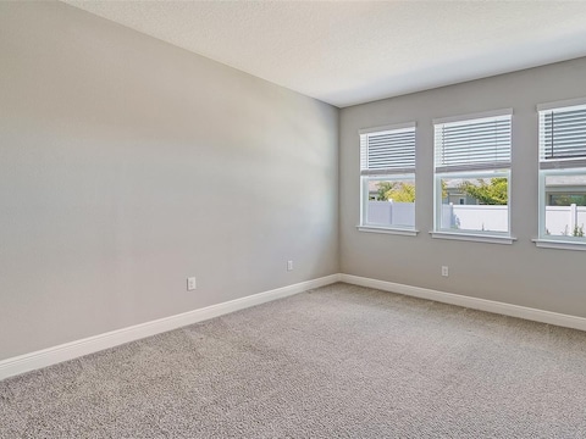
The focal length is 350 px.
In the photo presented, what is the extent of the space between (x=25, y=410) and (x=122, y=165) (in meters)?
1.78

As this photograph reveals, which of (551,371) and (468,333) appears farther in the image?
(468,333)

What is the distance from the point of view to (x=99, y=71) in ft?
9.51

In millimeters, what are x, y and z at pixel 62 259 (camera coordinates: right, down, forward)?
(-1680, 293, 2783)

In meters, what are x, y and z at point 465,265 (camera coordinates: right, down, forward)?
(1.97, 0.52, 3.80)

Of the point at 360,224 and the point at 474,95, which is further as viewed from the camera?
the point at 360,224

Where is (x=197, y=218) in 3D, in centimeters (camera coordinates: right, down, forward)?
(-92, -1, 355)

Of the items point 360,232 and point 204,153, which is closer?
point 204,153

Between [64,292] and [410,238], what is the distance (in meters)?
3.53

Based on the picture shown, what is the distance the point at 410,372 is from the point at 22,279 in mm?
2766

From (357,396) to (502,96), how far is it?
3283 mm

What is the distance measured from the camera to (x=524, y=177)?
132 inches

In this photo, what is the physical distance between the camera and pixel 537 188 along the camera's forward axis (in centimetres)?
327

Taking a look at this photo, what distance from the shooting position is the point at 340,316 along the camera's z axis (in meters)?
3.61

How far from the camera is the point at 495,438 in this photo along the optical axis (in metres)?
1.68

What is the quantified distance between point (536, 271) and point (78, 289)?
4.09 meters

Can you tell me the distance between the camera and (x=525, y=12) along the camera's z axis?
2.36 m

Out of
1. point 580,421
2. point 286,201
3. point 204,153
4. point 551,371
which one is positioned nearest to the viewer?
point 580,421

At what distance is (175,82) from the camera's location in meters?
3.31

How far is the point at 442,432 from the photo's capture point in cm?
176

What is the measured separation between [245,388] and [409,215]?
3002mm

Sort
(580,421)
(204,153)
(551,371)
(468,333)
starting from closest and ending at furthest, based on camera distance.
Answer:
(580,421), (551,371), (468,333), (204,153)

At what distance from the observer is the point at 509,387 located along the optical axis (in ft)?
6.98
